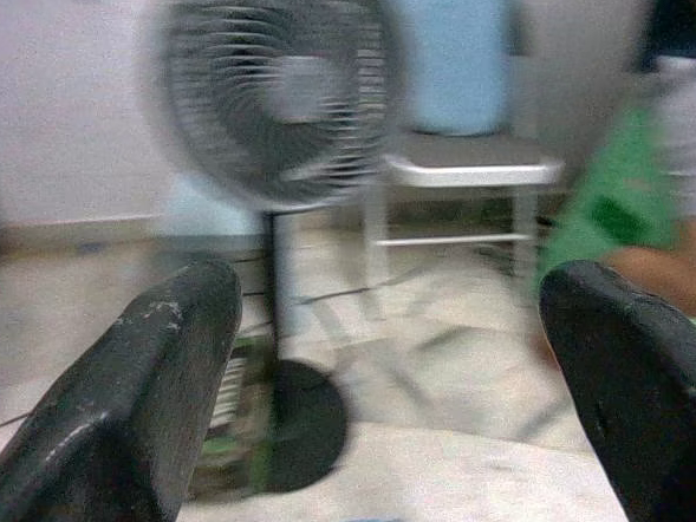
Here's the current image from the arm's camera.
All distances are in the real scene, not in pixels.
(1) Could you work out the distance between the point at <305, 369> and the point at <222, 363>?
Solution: 933 mm
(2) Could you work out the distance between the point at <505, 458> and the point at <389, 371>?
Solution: 285 mm
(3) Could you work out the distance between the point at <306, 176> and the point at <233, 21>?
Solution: 161 mm
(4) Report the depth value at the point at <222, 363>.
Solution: 92 mm
